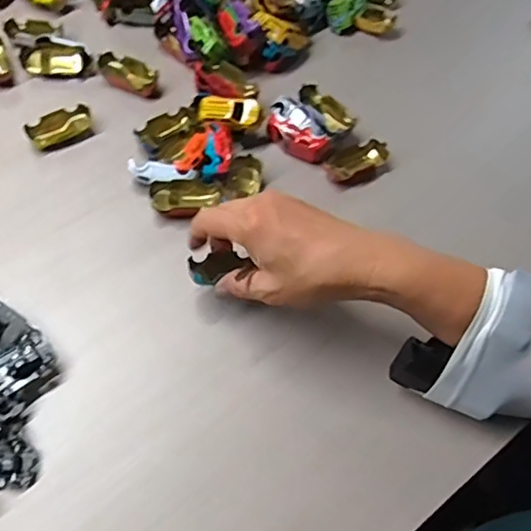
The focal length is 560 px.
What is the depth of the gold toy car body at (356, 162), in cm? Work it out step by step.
Endpoints: (327, 175), (389, 152)
Actual size ≈ 6.3 cm
Size in the image = √((389 - 327)² + (175 - 152)²) = 66 px
Distance = focal length · actual size / size in the image = 560 · 6.3 / 66 = 53.5 cm
